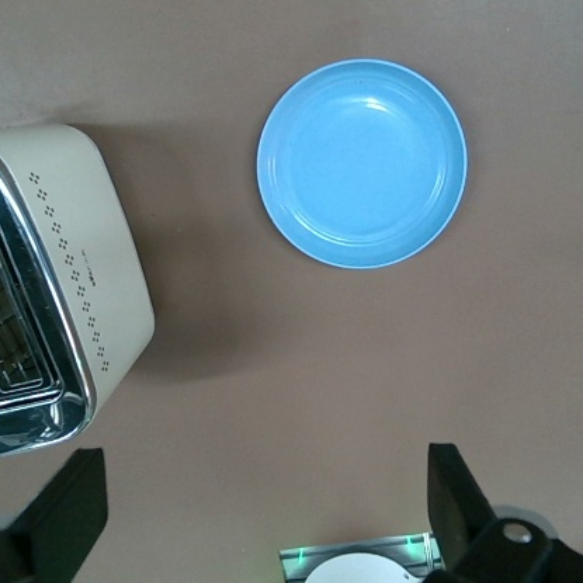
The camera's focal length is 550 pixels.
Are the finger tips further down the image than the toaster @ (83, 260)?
Yes.
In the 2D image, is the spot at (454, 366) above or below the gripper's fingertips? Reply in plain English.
In the 2D image, the spot at (454, 366) is above the gripper's fingertips.
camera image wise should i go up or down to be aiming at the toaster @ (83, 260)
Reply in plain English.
Pointing the TCP at the toaster @ (83, 260) means moving it in the image up.
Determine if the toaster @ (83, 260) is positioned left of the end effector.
yes
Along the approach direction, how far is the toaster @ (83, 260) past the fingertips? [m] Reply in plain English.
For the fingertips to be even with the toaster @ (83, 260), the arm must advance 0.277 meters.
